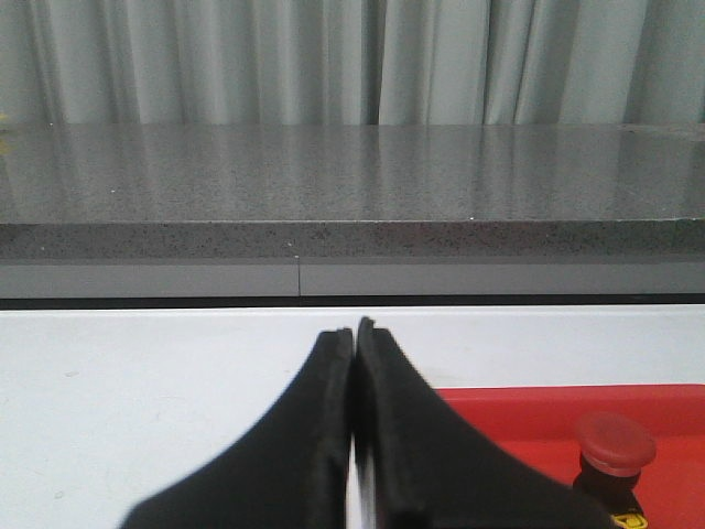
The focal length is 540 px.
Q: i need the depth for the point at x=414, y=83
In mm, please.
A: 1043 millimetres.
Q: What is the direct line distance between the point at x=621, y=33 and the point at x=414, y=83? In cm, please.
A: 37.7 centimetres.
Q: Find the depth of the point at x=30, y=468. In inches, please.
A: 14.3 inches.
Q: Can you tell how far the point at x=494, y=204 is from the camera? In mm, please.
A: 589 millimetres.
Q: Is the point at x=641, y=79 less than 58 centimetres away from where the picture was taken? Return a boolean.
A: False
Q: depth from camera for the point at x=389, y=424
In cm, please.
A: 7.9 centimetres.
